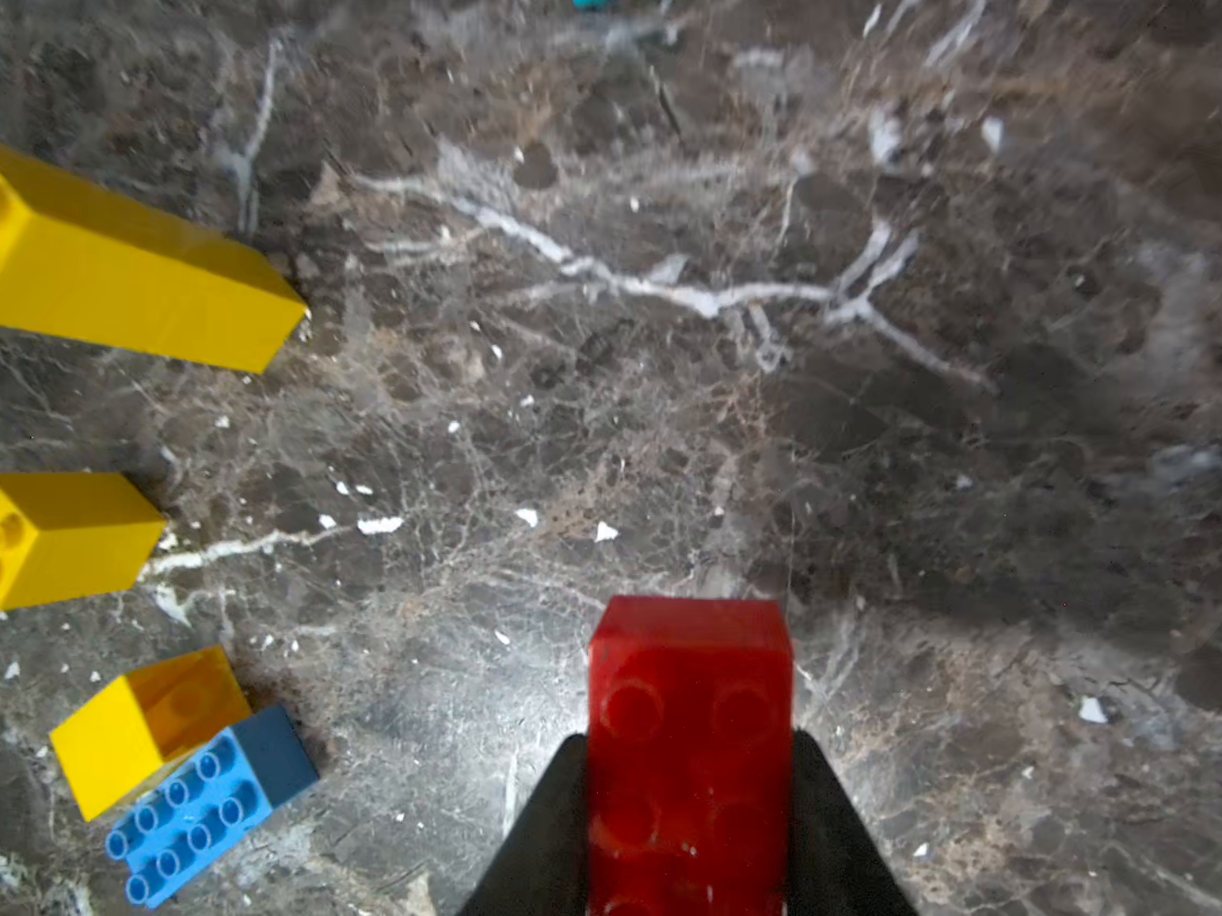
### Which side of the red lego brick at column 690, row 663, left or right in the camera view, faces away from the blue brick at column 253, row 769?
right

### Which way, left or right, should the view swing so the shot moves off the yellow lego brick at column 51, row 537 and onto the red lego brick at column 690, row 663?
right

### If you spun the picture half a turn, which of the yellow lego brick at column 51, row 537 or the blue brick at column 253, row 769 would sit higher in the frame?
the blue brick

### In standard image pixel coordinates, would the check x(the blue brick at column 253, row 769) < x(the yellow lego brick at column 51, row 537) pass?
no

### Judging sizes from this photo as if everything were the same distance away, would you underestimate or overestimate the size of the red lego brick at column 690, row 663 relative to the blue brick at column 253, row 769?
overestimate

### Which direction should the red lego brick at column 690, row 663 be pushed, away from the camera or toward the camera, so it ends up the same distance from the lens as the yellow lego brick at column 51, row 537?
away from the camera

